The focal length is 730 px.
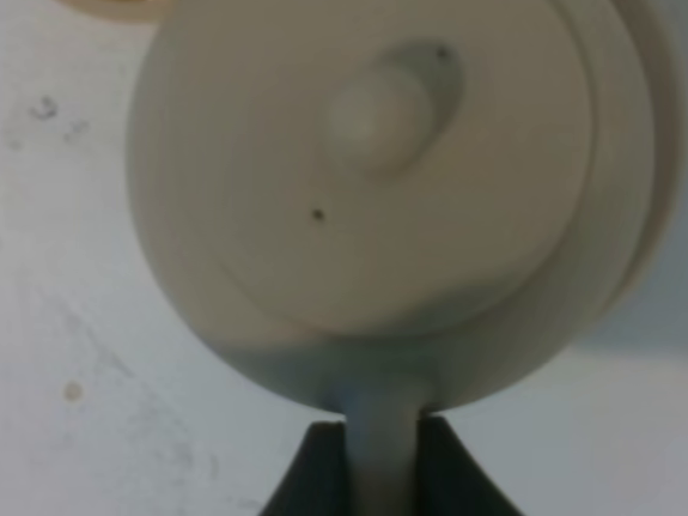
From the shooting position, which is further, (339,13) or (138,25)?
(138,25)

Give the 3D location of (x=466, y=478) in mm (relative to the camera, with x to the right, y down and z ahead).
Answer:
(16, 28, 94)

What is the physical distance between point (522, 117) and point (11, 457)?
174 mm

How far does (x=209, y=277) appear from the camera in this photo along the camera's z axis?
0.477 feet

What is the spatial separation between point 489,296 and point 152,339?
0.100 meters

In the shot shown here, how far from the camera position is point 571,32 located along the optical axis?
0.132 meters

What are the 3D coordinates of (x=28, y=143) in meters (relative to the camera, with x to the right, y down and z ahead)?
(-0.080, -0.029, 0.187)

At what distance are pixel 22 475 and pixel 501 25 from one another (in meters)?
0.182

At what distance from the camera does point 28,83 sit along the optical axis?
18.3 cm

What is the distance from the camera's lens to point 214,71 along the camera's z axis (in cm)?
13.9

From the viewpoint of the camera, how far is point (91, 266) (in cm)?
19.3

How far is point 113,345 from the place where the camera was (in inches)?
7.83

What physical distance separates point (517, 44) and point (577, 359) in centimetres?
8.5

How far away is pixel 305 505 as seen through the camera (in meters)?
0.089

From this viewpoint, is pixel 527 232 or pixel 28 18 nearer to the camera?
pixel 527 232

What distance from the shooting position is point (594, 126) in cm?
13.5

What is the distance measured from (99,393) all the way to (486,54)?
0.139 m

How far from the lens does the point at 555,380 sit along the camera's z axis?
18.4 centimetres

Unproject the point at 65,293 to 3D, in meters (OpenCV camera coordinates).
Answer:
(-0.075, 0.010, 0.197)

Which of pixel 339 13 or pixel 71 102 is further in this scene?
pixel 71 102
